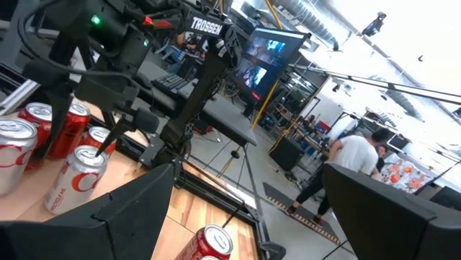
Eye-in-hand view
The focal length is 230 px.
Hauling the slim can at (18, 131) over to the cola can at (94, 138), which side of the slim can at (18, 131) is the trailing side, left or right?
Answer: Left
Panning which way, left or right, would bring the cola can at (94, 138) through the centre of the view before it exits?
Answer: Left
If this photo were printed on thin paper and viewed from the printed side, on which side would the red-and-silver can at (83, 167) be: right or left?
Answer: Left
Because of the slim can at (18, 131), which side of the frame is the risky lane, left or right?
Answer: Left
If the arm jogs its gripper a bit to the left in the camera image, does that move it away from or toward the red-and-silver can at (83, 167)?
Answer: Toward
